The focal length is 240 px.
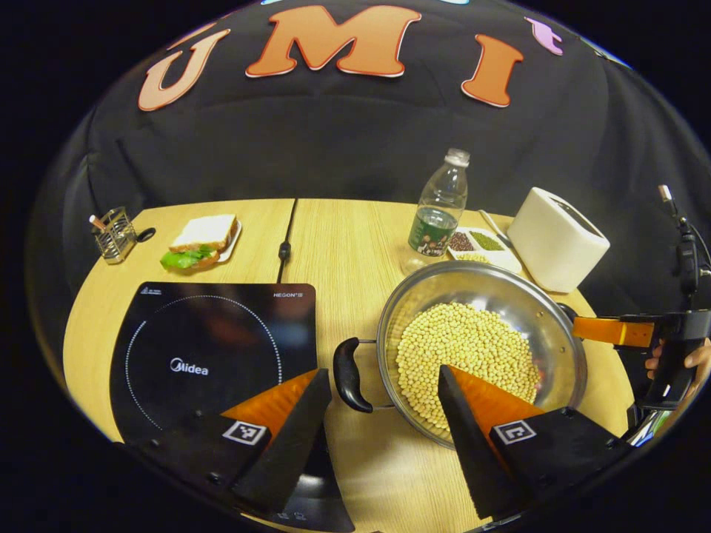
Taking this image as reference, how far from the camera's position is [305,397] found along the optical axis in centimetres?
10.8

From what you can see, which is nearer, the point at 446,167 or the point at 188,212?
the point at 446,167

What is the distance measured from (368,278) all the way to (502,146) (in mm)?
471

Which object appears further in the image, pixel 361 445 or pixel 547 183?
pixel 547 183

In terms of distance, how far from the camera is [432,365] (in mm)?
236

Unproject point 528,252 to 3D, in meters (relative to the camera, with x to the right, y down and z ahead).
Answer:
(0.365, -0.035, 0.403)

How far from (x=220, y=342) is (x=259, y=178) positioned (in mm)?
508

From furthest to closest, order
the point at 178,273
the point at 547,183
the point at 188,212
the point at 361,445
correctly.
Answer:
the point at 188,212 > the point at 547,183 > the point at 178,273 > the point at 361,445

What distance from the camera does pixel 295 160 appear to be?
51.5 centimetres

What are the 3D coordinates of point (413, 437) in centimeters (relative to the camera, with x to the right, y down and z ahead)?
(5.6, 20.6, 18.1)

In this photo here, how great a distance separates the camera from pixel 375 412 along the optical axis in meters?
0.21

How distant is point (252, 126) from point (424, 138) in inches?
16.18

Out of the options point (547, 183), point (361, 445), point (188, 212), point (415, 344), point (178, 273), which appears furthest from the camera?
point (188, 212)

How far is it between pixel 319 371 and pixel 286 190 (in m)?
0.56

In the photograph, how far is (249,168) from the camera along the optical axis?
20.70 inches

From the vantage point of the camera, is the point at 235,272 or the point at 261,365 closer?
the point at 261,365

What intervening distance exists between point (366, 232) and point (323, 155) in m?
0.25

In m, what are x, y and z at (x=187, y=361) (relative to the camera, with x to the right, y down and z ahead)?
(-0.175, 0.107, 0.175)

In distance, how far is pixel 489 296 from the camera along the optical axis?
293 millimetres

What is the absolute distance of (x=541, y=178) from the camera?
16.55 inches

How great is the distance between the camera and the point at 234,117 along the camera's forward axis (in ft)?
1.34

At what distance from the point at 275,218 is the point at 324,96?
0.34 m

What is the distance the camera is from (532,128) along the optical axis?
0.35 metres
